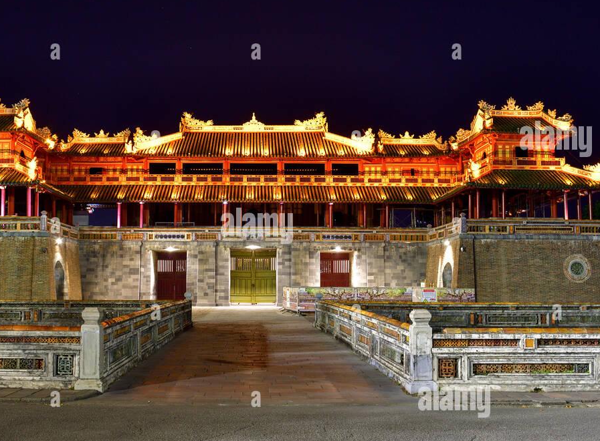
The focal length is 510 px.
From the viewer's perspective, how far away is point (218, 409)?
269 inches

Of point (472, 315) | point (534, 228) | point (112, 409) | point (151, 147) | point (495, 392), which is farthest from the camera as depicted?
point (151, 147)

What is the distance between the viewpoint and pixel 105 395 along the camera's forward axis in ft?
24.7

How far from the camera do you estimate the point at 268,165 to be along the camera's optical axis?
36344 mm

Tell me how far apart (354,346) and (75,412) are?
7.25m

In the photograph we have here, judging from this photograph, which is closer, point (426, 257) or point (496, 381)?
point (496, 381)

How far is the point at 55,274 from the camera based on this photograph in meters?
27.0

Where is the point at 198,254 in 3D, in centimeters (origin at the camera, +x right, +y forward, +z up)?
(-624, 3109, -208)

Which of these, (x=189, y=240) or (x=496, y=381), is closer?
(x=496, y=381)

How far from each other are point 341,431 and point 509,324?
41.3ft

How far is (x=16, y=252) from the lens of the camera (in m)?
25.8

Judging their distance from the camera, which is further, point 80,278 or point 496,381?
point 80,278

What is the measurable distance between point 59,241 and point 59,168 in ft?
28.7

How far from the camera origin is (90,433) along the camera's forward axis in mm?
5538

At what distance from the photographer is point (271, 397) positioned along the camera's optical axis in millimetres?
7654

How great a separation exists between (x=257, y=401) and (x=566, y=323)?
43.8ft

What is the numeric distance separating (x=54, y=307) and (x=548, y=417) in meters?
16.3

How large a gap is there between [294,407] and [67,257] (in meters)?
25.8

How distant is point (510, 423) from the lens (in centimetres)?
644

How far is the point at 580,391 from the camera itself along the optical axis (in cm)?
836

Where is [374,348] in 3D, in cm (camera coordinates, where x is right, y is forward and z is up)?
(152, 1057, -265)

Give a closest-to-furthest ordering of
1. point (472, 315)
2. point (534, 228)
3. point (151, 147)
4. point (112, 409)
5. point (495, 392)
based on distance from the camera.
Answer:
point (112, 409)
point (495, 392)
point (472, 315)
point (534, 228)
point (151, 147)

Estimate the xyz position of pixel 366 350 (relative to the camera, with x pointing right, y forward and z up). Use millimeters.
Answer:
(1447, 11236, -2864)
